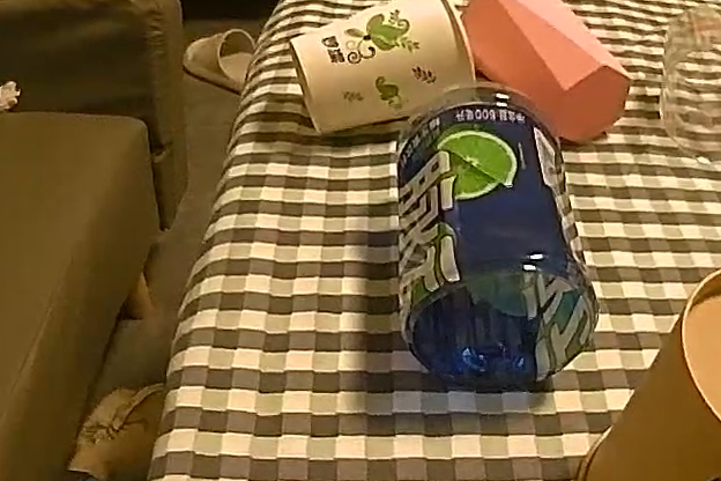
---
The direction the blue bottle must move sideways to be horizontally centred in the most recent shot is left.
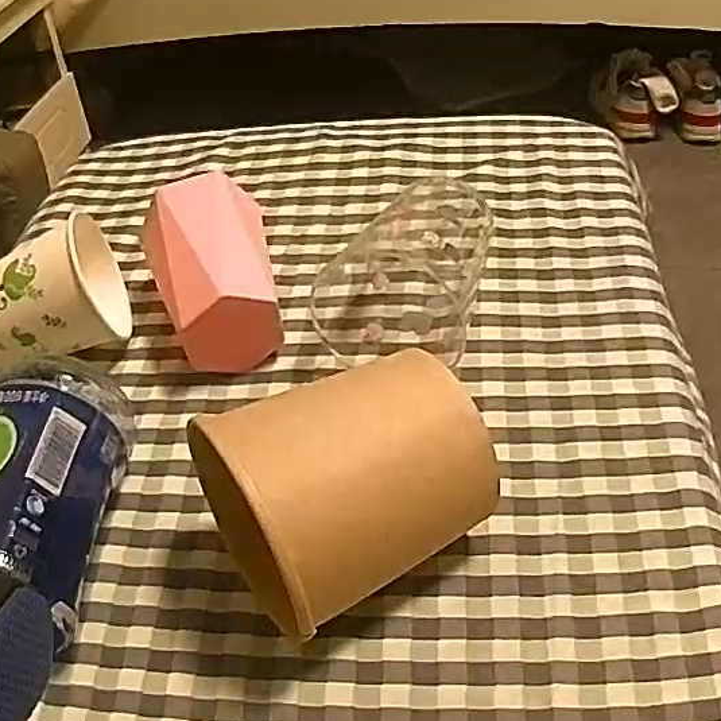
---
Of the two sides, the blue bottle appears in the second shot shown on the left.
